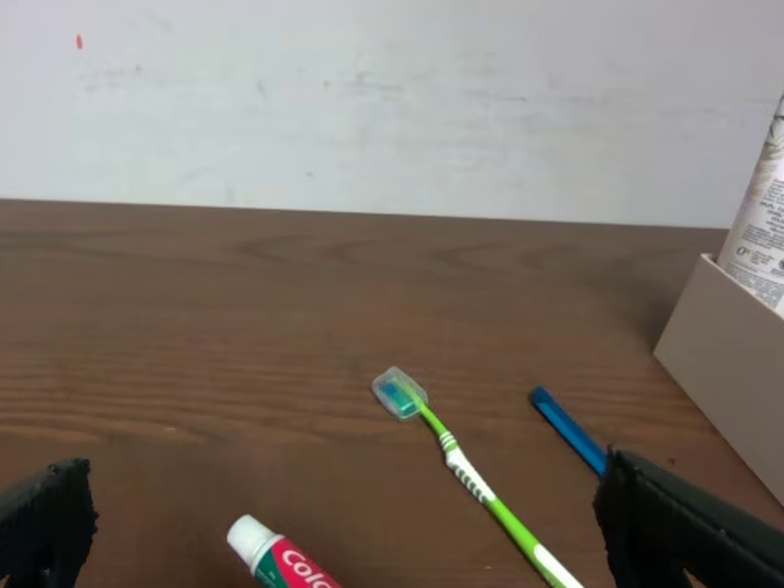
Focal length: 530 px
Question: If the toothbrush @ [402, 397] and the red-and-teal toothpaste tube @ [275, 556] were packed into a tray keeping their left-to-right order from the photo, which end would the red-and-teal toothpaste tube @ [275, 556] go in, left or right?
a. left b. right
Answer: a

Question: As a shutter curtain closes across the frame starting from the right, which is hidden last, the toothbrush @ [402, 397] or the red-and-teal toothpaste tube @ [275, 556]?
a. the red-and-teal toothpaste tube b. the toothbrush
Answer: a

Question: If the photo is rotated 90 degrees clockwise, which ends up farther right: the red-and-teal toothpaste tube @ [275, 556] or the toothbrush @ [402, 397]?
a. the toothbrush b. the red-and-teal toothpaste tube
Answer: a

